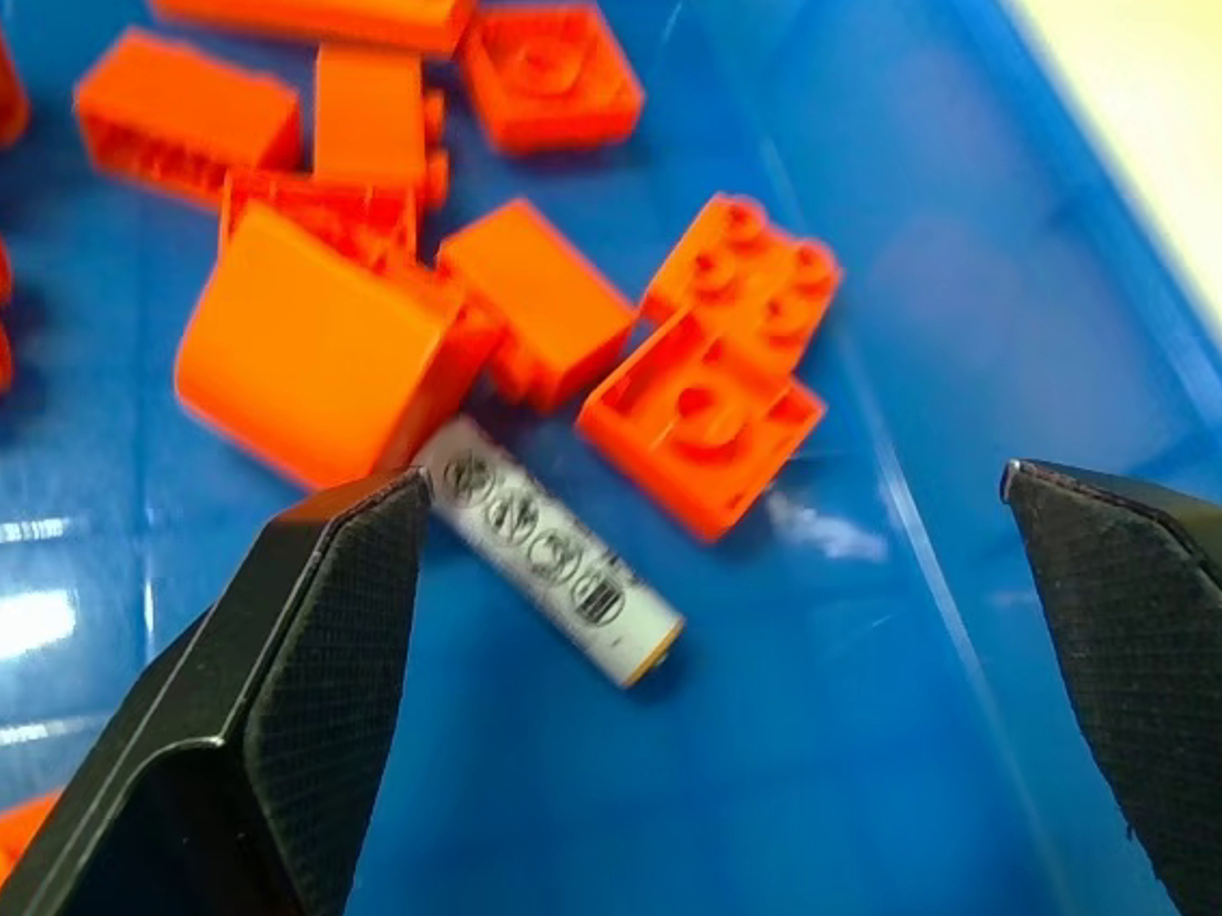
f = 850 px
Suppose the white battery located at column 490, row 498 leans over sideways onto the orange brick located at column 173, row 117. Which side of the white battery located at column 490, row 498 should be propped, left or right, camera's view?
left

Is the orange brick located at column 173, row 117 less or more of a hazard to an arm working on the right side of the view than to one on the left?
less

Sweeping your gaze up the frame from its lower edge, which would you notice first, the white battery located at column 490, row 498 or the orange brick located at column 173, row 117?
the white battery

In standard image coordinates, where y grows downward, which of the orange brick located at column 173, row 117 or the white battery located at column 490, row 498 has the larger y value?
the white battery

